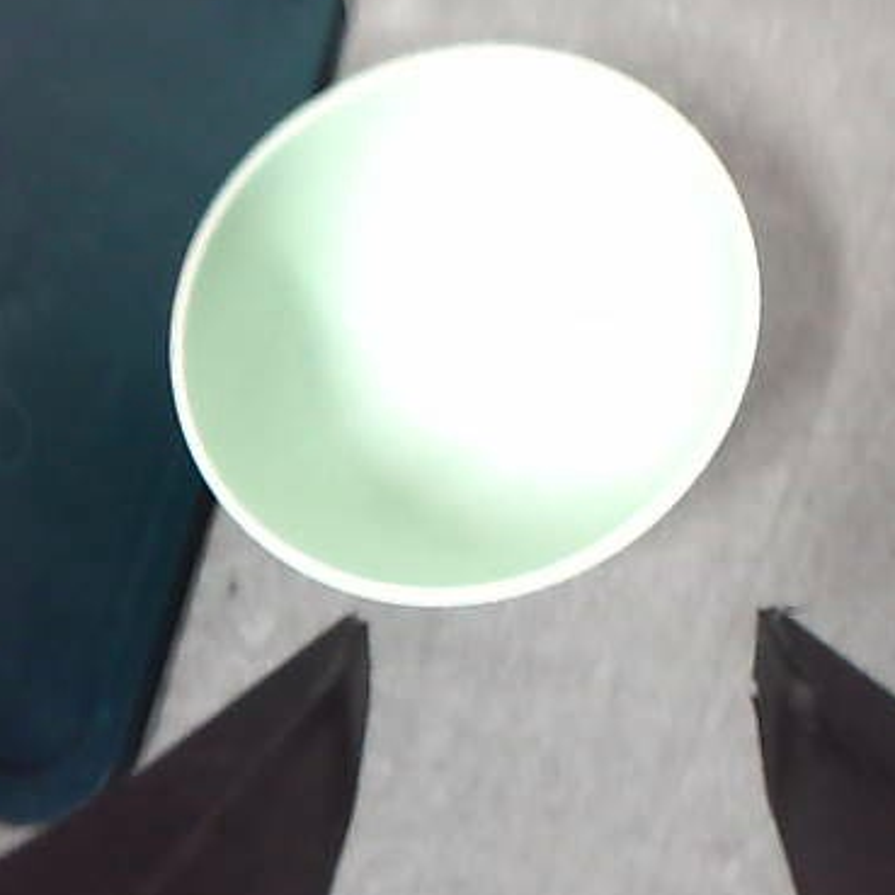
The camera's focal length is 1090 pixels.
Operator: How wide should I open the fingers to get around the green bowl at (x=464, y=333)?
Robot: 13.5 cm.
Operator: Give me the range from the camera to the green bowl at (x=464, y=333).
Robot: 30.9 cm.
